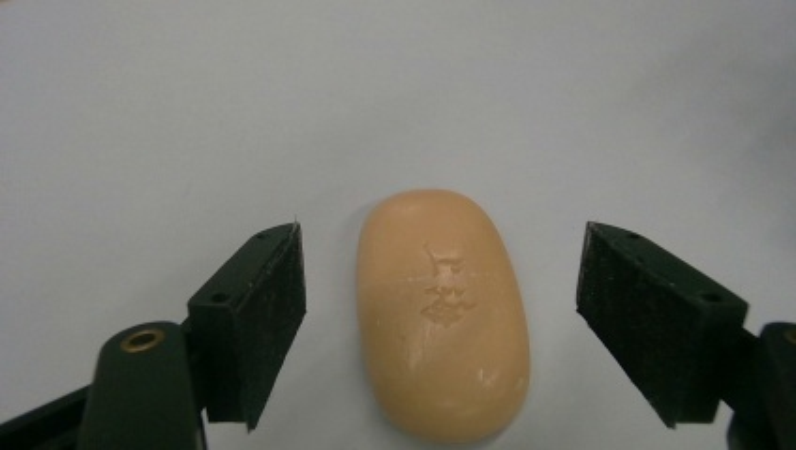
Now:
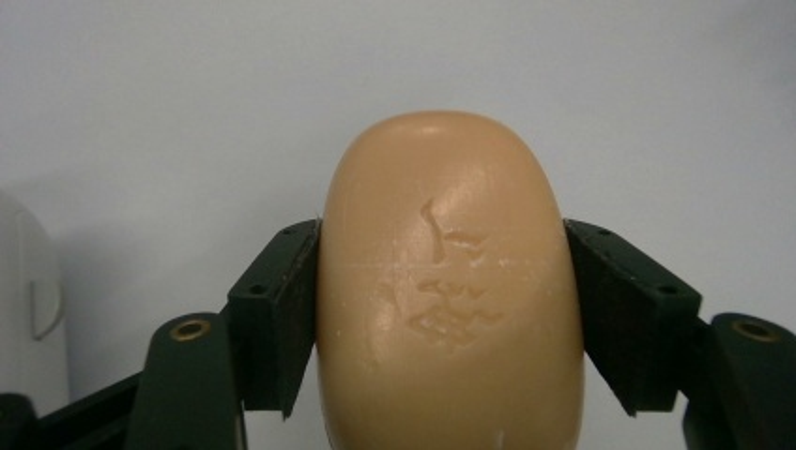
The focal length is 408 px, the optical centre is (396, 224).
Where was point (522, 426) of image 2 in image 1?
moved
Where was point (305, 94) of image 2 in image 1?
[108, 211]
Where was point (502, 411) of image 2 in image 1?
moved
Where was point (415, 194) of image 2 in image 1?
moved
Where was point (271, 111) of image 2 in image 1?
[55, 240]
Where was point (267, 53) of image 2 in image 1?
[70, 152]
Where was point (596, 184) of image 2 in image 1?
hidden
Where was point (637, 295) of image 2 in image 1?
on the gripper
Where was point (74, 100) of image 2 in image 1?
out of view
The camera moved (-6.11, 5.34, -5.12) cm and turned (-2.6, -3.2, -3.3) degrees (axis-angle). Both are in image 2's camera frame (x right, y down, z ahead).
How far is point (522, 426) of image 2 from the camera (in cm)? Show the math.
Match in image 1: it moved, so can't triangulate
Estimated depth ≈ 7.2 cm
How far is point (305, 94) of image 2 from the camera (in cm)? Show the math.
Match in image 1: (108, 211)
Lens distortion: small
Corrected for the turn = (108, 211) rotated by (2.6, 3.2, 3.3) degrees = (142, 178)
Parallax in x = 142 − 305 = -163 px
Pixels from centre = 142 − 396 = -254 px
Depth = (focal length × move right − pixels from centre × move ahead) / parallax = (408 × (-6.11) − (-254) × (-5.12)) / (-163) = (-2492.88 − 1300.48) / (-163) = -3793.36 / (-163) = 23.3 cm
